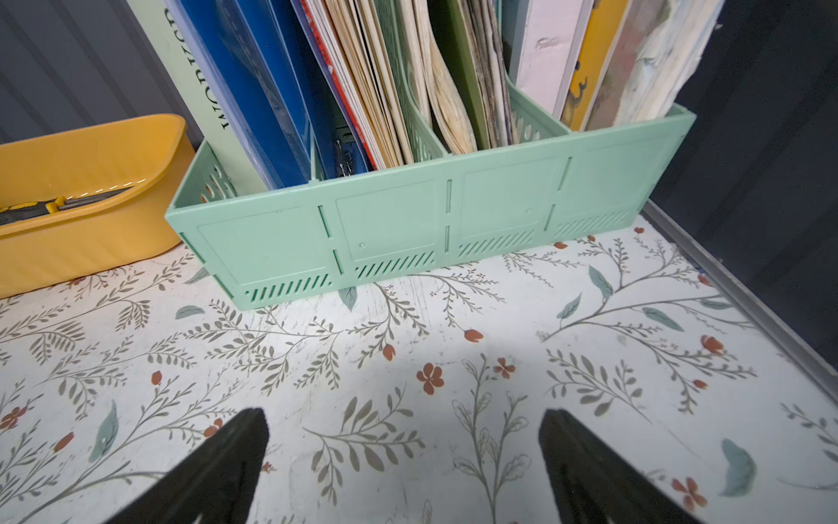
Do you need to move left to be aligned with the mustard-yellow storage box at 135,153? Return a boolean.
true

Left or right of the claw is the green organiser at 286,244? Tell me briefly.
Pretty sure it's left.

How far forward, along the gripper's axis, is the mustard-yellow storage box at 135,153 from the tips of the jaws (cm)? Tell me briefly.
It's 30.2 cm.

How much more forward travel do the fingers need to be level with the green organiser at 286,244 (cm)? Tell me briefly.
Around 11.9 cm to go.

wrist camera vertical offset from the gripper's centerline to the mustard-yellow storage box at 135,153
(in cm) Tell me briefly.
About 3.4 cm up.

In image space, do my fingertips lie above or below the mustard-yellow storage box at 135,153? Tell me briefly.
In the picture, the fingertips are below the mustard-yellow storage box at 135,153.

